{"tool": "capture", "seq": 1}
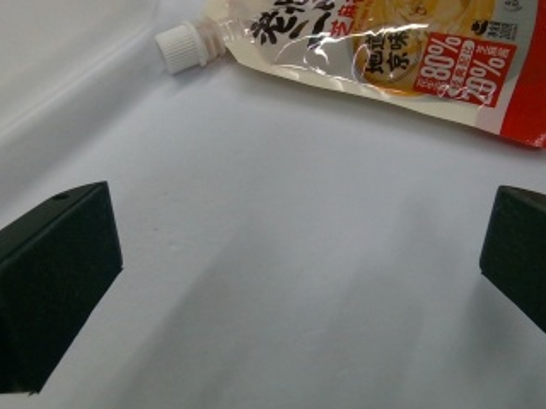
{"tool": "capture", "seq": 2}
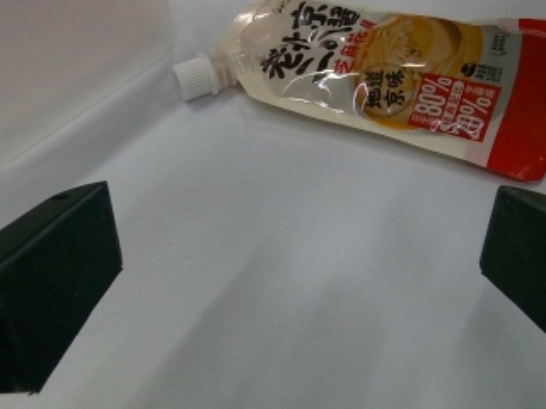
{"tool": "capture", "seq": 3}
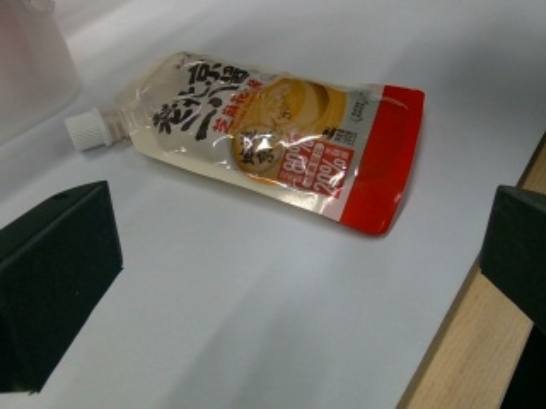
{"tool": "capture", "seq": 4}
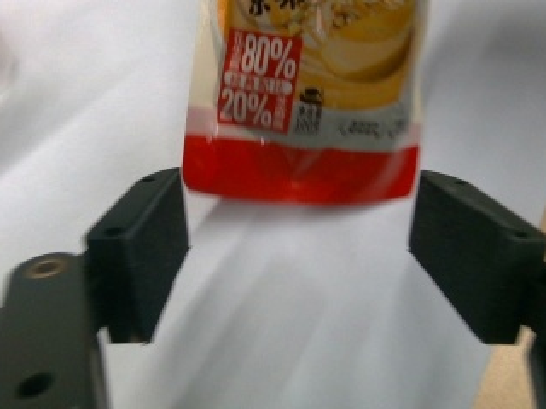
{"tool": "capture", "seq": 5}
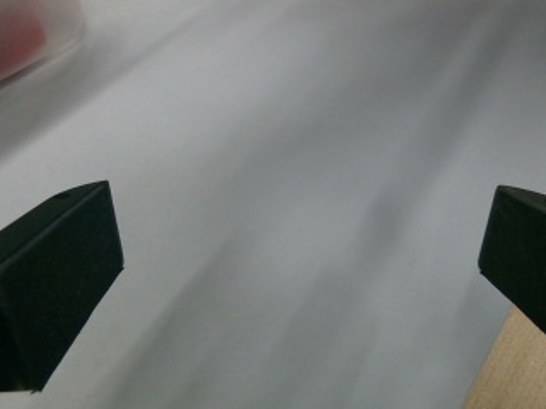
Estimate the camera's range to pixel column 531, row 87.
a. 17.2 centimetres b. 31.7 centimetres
a
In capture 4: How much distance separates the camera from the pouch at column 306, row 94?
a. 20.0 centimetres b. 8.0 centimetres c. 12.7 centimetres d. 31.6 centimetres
c
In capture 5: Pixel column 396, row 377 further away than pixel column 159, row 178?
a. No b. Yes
a
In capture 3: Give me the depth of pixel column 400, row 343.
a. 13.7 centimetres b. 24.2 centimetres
a
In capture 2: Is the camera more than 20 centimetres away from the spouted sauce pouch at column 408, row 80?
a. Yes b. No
b
